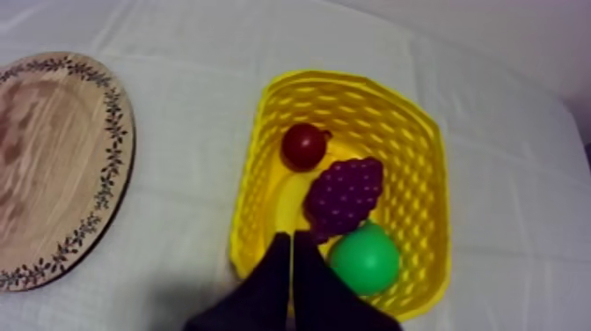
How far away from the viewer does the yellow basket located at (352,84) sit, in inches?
12.4
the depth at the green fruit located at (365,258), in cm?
28.4
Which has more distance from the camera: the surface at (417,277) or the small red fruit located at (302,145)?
small red fruit located at (302,145)
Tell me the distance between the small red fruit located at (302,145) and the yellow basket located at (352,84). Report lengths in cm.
7.7
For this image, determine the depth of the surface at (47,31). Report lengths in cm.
36.5
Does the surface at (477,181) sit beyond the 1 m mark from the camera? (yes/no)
no
